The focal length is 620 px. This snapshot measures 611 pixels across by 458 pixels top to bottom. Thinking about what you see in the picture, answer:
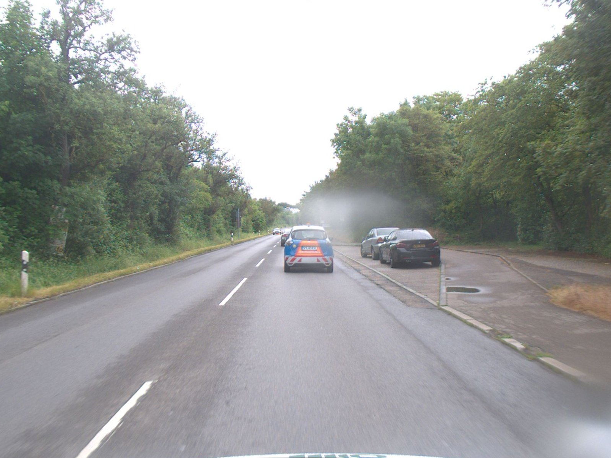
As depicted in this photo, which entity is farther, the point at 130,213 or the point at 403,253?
the point at 130,213

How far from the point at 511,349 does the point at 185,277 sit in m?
13.8

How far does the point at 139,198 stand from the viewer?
33.4 meters

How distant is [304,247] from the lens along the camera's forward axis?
2024 centimetres

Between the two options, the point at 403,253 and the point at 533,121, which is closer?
the point at 403,253

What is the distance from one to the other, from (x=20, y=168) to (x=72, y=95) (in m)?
3.17

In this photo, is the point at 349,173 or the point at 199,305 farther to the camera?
the point at 349,173

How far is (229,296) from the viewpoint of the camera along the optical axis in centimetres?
1376

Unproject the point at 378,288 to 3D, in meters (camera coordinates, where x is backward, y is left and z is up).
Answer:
(-15.90, -1.89, -1.47)

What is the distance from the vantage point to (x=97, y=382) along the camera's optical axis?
20.6 feet

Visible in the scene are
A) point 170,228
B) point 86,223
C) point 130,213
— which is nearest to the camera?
point 86,223

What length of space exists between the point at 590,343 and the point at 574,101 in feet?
22.2

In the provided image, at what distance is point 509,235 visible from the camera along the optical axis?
48967 millimetres

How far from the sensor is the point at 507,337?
883cm

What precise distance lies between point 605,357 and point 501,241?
42.8 metres

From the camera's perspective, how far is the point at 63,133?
2309cm

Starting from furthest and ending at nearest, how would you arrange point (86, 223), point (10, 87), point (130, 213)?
point (130, 213) → point (86, 223) → point (10, 87)

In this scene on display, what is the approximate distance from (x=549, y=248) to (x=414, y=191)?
53.3 ft

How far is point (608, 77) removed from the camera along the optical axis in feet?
40.2

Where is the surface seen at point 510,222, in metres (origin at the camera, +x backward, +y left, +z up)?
(-48.66, -16.18, 0.47)

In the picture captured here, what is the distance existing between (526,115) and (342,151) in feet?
82.0

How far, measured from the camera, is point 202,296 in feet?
46.6

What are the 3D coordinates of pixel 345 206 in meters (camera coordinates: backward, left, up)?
(-67.95, -4.46, 2.35)
